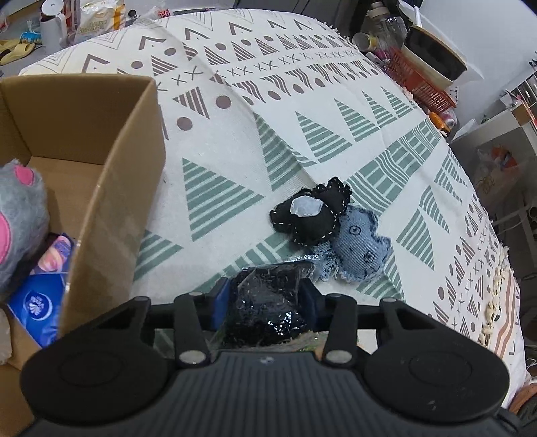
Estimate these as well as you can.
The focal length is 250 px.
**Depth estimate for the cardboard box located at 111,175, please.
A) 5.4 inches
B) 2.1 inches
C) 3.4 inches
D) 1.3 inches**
C

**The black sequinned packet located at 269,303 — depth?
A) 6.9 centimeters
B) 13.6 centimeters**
B

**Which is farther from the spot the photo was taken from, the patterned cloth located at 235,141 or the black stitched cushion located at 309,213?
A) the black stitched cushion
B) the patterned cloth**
B

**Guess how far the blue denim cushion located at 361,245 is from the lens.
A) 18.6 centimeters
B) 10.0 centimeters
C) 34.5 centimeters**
A

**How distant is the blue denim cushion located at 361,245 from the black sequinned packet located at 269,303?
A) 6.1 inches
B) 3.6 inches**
B

